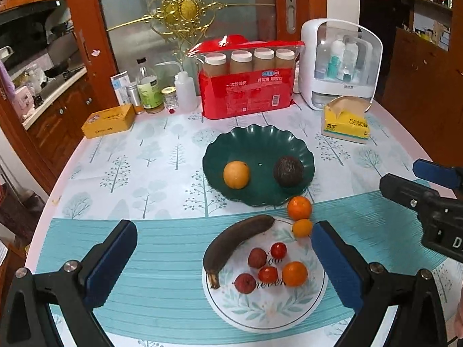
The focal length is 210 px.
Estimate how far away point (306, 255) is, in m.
0.302
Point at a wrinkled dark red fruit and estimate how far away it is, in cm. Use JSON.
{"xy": [244, 282], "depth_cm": 25.9}
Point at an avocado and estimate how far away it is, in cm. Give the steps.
Location: (287, 168)
Opposite edges: (288, 155), (288, 187)
Span in the image = 187 − 155 = 32 px
True span ≈ 6.0 cm
Distance = focal length × true span ÷ span in the image = 210 × 6.0 ÷ 32 = 39.4 cm
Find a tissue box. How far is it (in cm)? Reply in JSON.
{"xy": [117, 119], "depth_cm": 59.4}
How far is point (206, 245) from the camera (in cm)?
33.5
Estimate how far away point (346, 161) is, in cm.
44.1
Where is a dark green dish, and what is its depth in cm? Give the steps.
Location: (256, 145)
Opposite edges: (202, 165), (314, 165)
Span in the image = 314 − 202 = 112 px
True span ≈ 23.9 cm
Distance = focal length × true span ÷ span in the image = 210 × 23.9 ÷ 112 = 44.8 cm
